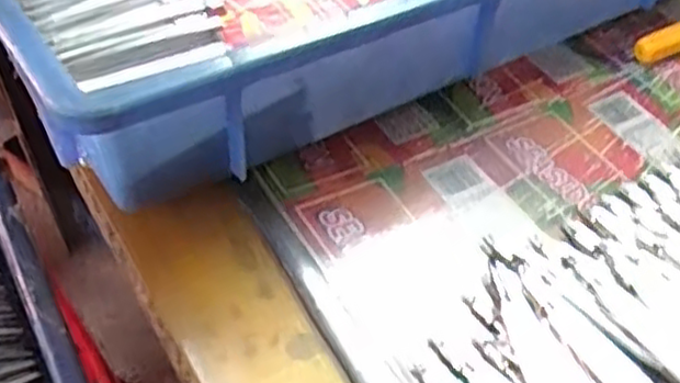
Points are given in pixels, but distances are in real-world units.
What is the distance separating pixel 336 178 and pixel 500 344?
0.121 m

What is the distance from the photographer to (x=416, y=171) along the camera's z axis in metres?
0.395

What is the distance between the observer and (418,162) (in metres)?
0.399

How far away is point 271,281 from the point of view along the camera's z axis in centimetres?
34.5

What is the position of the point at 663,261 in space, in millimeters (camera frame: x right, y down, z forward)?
(139, 30, 322)

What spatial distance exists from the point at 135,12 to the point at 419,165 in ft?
0.602

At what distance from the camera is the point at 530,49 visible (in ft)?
1.493

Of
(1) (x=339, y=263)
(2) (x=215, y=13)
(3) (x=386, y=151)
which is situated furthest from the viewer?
(2) (x=215, y=13)

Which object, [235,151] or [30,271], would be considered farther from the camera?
[30,271]

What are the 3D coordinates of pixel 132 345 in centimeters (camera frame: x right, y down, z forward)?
(-26.9, 20.0, 103.4)

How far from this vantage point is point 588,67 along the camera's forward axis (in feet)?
1.489

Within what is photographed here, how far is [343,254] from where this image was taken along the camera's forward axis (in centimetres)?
35.6

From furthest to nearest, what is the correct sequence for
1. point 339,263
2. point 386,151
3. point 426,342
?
point 386,151 → point 339,263 → point 426,342

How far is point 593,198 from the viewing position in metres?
0.382

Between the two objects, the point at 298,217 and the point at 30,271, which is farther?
the point at 30,271

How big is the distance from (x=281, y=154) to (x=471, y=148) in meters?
0.100

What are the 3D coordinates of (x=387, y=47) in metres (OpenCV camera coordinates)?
(0.023, -0.069, 0.370)

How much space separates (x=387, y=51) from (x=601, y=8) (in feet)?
0.565

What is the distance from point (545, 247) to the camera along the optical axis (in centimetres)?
35.3

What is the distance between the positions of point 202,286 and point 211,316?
1.8cm

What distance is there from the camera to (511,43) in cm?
43.5

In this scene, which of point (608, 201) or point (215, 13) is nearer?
point (608, 201)

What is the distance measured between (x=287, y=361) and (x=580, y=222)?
153mm
